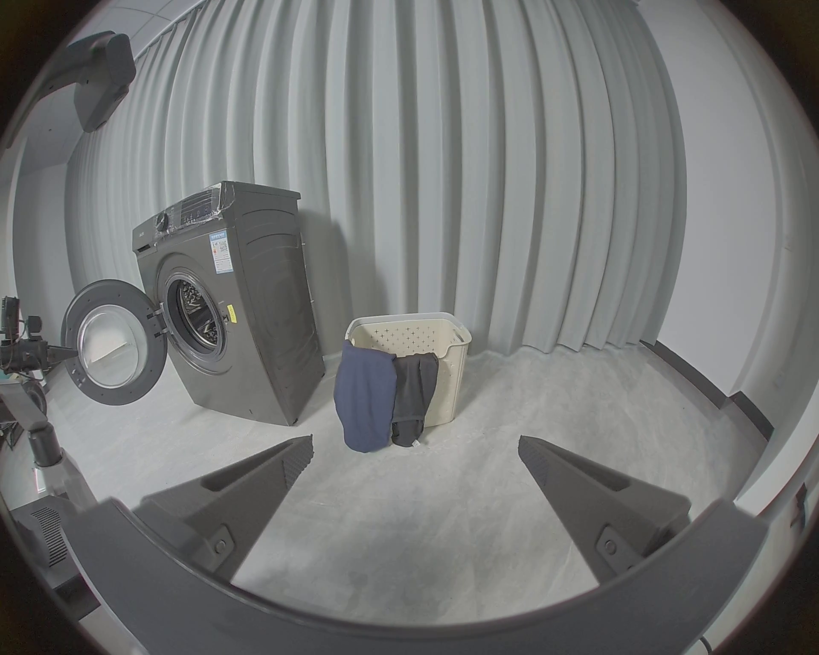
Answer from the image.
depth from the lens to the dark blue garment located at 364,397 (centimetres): 59.8
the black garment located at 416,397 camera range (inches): 24.4
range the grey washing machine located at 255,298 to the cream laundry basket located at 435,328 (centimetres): 63.3
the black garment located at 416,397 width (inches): 4.3
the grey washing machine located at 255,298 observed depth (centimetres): 56.4
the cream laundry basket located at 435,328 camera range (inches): 34.0
